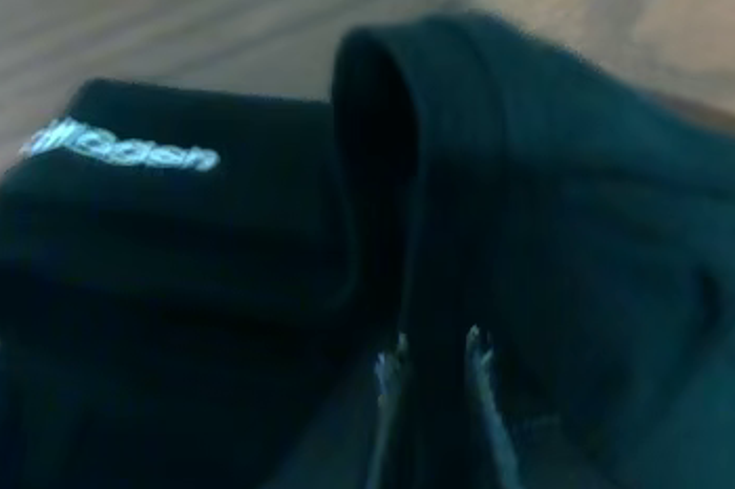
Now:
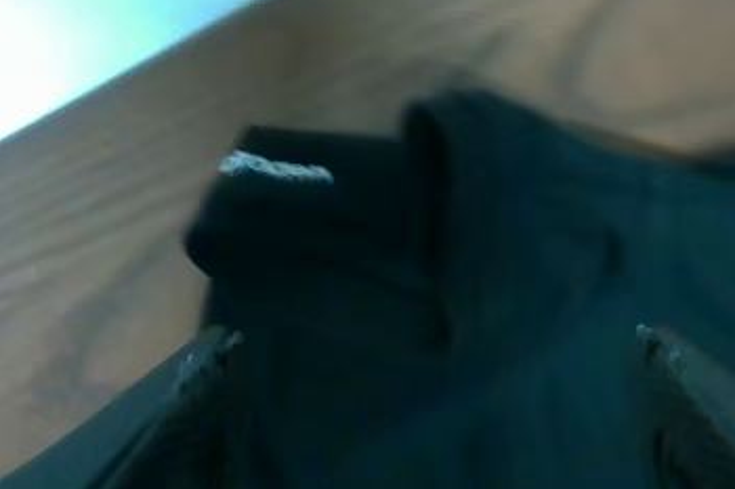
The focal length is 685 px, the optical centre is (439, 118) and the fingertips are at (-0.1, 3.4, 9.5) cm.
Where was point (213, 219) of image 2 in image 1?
out of view
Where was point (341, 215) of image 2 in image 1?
[227, 232]
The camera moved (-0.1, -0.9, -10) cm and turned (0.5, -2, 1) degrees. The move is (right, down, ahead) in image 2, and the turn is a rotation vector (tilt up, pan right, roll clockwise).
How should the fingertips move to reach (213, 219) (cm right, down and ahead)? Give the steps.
In image 1: out of view, so can't triangulate
Estimated depth ≈ 22.5 cm
Right of the camera = (x − centre x) × depth / focal length = (213 − 439) × 22.5 / 685 = -7.4 cm
Down from the camera = (y − centre y) × depth / focal length = (219 − 118) × 22.5 / 685 = 3.3 cm
From the fingertips = (right, down, depth) − fingertips = (-7.4, 3.3, 22.5) − (-0.1, 3.4, 9.5) = (-7.3, -0.1, 13.0) cm
Would the fingertips close on that exact spot? no
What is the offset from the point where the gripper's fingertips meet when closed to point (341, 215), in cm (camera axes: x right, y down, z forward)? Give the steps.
In image 1: (227, 232)
Lens distortion: small
Without the rotation = (227, 232) rotated by (-0.5, 2, -1) degrees = (255, 240)
Shift in x = 255 − 341 = -86 px
Pixels from centre = 255 − 439 = -184 px
Depth = (focal length × move right − pixels from centre × move ahead) / shift = (685 × (-0.1) − (-184) × (-10)) / (-86) = (-68.5 − 1840) / (-86) = -1908.5 / (-86) = 22.2 cm
Right of the camera = (x − centre x) × depth / focal length = (341 − 439) × 22.2 / 685 = -3.2 cm
Down from the camera = (y − centre y) × depth / focal length = (215 − 118) × 22.2 / 685 = 3.1 cm
From the fingertips = (right, down, depth) − fingertips = (-3.2, 3.1, 22.2) − (-0.1, 3.4, 9.5) = (-3.1, -0.3, 12.7) cm
Would the fingertips close on that exact spot? no
